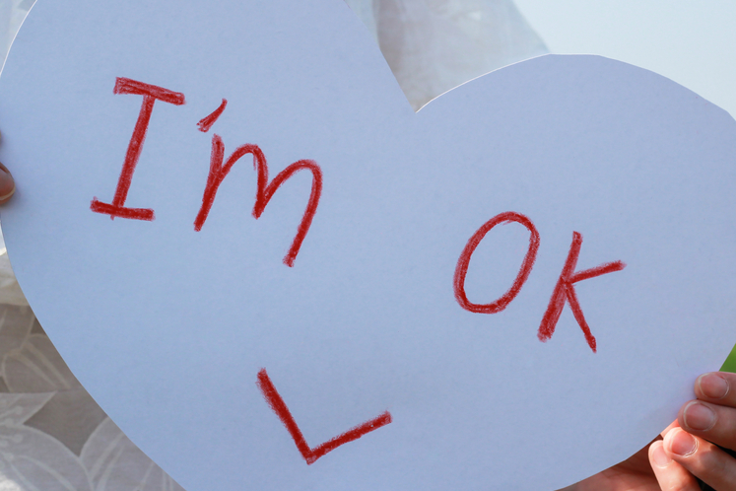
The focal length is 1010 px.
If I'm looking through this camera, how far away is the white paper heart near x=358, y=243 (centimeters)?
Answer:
Estimated at 39.0 cm.
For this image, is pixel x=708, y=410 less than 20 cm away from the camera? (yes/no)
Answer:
No
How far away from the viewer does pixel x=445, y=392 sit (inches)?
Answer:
About 15.5 in.
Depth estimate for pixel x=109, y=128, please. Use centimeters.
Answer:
Its depth is about 37.7 cm.
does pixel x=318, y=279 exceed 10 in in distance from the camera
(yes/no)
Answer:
Yes
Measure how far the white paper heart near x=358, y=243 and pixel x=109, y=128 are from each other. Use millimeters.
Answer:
Looks like 101 mm.
